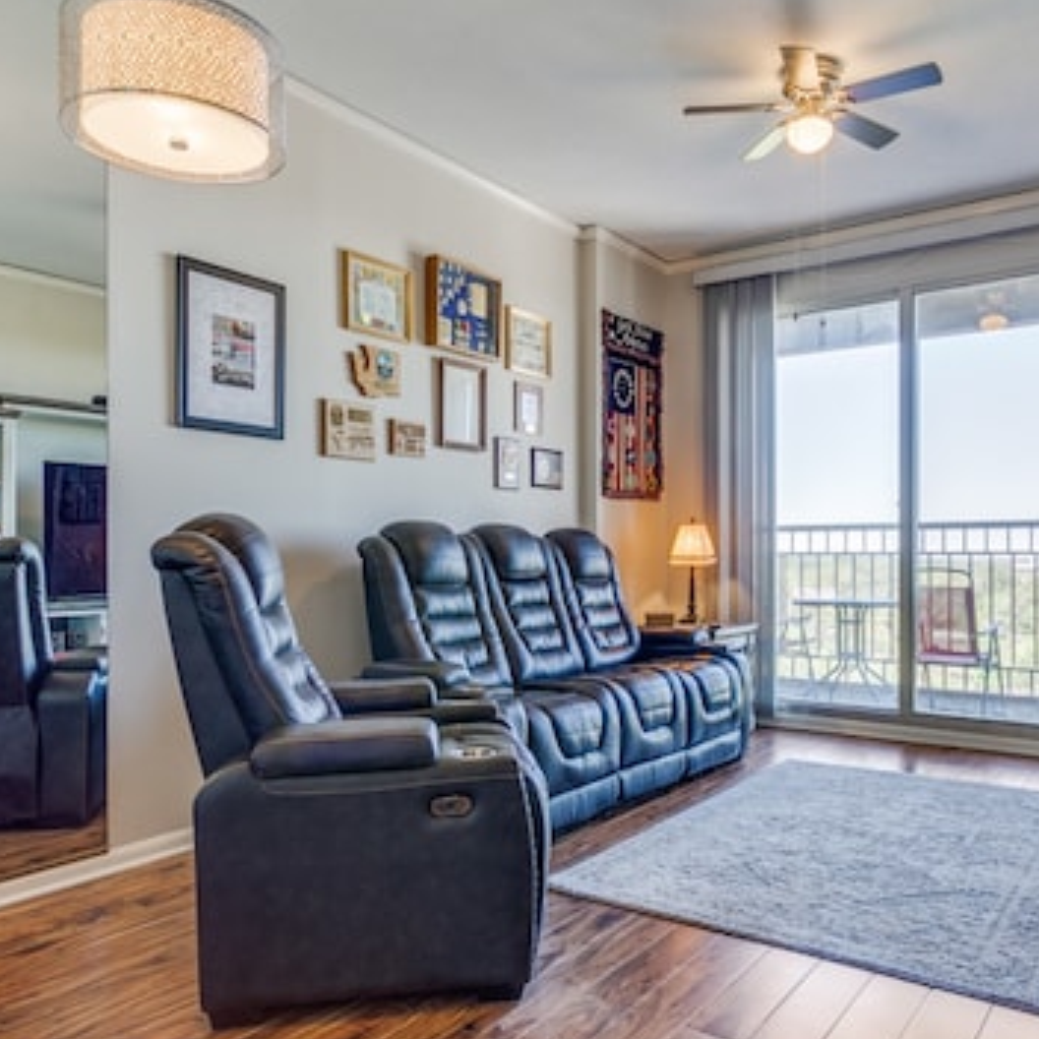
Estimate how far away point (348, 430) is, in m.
3.871
